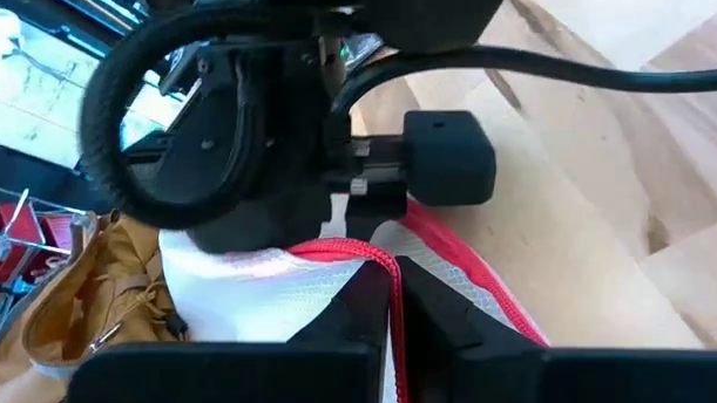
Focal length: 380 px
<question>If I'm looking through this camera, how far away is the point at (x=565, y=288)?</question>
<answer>About 15.6 cm.</answer>
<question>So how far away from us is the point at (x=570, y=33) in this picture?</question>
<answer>About 20.2 cm.</answer>
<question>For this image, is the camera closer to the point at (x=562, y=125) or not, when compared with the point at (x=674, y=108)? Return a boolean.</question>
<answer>False</answer>
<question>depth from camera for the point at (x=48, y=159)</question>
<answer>About 316.3 cm.</answer>
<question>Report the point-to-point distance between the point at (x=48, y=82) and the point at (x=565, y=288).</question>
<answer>About 376.2 cm.</answer>
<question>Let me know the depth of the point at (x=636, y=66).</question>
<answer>About 17.1 cm.</answer>
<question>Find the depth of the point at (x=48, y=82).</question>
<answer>About 285.4 cm.</answer>
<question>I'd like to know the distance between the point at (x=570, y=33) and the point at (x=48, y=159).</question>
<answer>About 404.4 cm.</answer>
